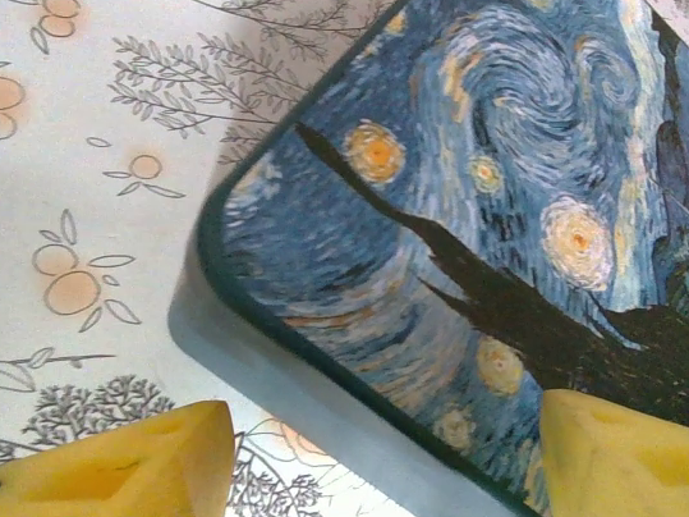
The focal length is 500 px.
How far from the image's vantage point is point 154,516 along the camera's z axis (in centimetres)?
6.7

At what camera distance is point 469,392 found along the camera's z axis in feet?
0.297

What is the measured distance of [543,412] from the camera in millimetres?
87

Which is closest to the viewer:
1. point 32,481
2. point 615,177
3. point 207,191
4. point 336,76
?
point 32,481

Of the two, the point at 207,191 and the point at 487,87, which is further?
the point at 207,191

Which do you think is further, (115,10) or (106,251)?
(115,10)

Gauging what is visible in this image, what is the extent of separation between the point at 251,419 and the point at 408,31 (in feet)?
0.364

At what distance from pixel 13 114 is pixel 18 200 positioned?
0.026 metres

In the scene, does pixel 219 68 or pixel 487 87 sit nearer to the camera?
pixel 487 87

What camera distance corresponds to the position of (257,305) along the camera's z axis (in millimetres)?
82

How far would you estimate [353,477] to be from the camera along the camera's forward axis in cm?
15.3

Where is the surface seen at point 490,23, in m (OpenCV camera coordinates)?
(0.037, -0.060, 0.122)

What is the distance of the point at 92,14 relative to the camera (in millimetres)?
161

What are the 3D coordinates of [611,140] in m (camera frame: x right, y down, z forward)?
(0.074, -0.033, 0.131)

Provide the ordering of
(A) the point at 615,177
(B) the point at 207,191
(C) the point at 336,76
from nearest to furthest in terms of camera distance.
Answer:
1. (C) the point at 336,76
2. (A) the point at 615,177
3. (B) the point at 207,191

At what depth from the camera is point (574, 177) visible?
0.395 ft

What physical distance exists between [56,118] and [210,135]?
0.142 ft

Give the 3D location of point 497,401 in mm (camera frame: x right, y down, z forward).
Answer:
(29, 27, 92)

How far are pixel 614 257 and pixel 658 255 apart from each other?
0.058ft

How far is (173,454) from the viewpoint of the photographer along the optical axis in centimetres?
7.4

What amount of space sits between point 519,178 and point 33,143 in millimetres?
132

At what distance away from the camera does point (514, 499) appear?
91mm
